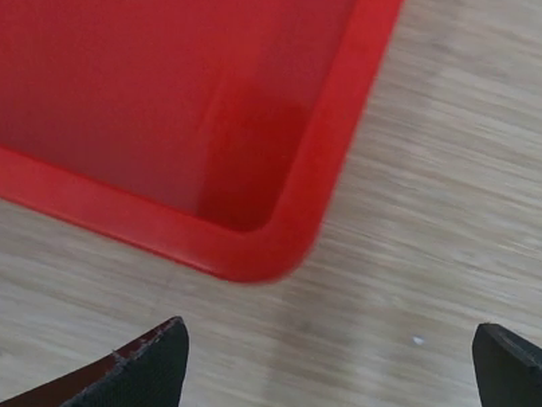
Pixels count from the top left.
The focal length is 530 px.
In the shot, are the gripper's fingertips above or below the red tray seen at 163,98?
below

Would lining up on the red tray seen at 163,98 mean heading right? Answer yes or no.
no

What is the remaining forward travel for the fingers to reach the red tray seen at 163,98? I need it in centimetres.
12 cm

